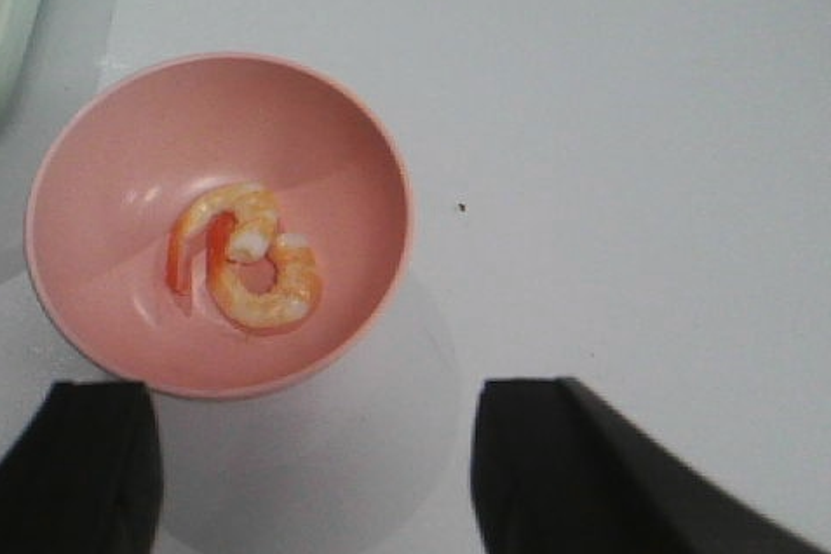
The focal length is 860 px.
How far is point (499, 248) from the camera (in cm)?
35.5
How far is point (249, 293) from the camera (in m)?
0.334
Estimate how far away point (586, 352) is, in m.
0.334
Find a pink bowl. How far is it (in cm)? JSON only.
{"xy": [194, 124], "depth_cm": 34.2}
